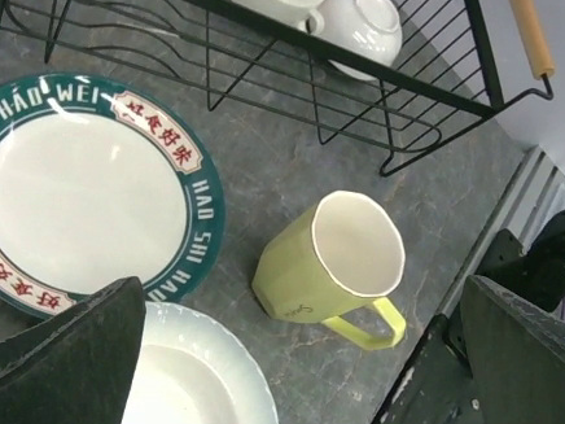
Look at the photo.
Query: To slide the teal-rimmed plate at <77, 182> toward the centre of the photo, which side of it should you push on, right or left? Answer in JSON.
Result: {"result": "left"}
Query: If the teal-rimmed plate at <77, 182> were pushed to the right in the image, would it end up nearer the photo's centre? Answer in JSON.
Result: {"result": "yes"}
